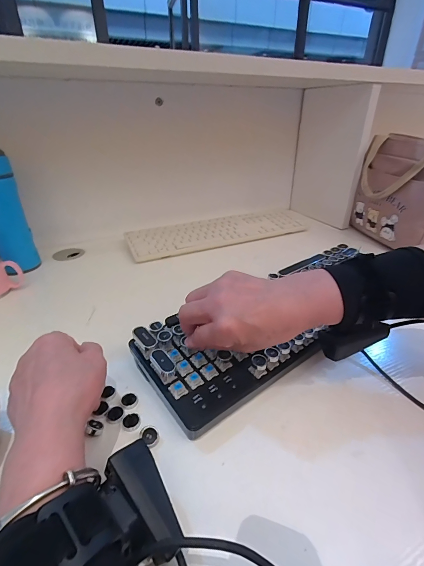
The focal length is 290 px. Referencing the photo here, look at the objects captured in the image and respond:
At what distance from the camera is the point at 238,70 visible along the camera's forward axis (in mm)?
467

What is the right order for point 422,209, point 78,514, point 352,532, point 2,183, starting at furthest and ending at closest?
point 422,209 > point 2,183 > point 352,532 > point 78,514

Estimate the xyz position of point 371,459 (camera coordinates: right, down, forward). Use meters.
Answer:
(0.139, 0.154, 0.253)

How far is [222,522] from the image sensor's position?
0.212 m

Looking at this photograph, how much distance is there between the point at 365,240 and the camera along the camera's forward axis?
2.273 ft

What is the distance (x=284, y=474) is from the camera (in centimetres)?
24.2

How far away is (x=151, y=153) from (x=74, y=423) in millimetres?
670

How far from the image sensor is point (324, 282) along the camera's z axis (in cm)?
26.8

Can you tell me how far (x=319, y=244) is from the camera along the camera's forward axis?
694 millimetres

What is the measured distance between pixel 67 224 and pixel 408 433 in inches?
27.76

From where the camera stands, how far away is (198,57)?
1.421 ft

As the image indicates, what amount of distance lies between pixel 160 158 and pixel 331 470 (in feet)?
2.364

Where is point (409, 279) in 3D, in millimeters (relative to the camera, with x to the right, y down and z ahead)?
(182, -3, 268)

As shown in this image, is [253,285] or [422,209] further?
[422,209]

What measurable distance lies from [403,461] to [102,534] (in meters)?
0.246

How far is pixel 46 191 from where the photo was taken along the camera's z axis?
24.52 inches

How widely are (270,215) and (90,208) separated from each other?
1.469 feet

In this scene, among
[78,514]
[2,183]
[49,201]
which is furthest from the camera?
[49,201]

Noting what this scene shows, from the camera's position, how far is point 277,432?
0.273m

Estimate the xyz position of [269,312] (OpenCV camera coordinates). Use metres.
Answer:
(0.051, 0.026, 0.257)

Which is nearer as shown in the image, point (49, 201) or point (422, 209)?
point (422, 209)

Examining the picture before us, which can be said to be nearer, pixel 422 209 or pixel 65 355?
pixel 65 355

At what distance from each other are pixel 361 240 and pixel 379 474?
0.572 meters
